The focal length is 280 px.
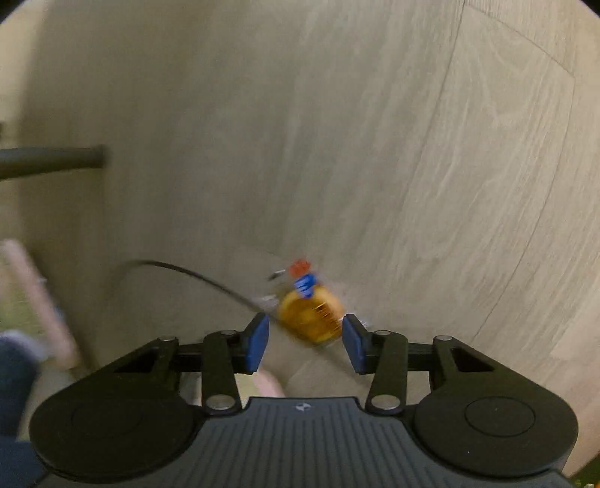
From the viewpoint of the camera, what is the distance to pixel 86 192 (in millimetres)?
267

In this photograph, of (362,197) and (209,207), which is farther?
(209,207)

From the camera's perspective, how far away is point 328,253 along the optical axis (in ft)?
0.743

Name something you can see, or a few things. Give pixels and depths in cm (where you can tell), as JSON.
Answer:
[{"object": "small snack packet", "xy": [310, 314]}, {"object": "thin dark cable", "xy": [214, 284]}, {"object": "wooden floor", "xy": [375, 150], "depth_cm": 19.1}, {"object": "dark bar", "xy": [53, 161]}]

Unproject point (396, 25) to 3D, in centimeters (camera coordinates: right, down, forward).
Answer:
(7.1, -17.2, 15.0)

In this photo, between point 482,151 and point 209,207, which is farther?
point 209,207

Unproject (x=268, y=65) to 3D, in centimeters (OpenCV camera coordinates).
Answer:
(-2.6, -14.8, 18.4)

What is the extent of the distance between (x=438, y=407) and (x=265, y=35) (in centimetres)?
25.1

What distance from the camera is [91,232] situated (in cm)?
28.5

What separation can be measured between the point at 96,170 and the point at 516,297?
46.3cm

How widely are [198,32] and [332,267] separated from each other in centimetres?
24.8

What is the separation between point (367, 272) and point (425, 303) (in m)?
0.059

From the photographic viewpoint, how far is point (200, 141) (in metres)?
0.219

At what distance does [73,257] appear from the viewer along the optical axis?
31.1 centimetres

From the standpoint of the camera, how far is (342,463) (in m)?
0.038

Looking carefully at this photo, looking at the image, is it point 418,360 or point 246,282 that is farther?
point 246,282

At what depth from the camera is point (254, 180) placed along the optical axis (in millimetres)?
220

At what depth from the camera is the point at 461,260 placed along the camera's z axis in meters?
0.202
